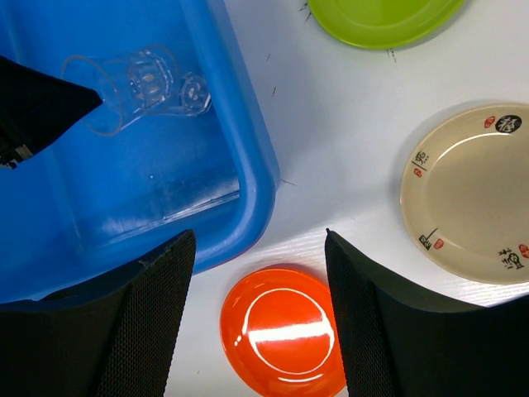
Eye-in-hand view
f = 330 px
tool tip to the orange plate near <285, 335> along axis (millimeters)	30
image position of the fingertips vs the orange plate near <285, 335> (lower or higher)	higher
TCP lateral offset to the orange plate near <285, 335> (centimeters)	2.1 right
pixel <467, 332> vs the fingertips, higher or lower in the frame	lower
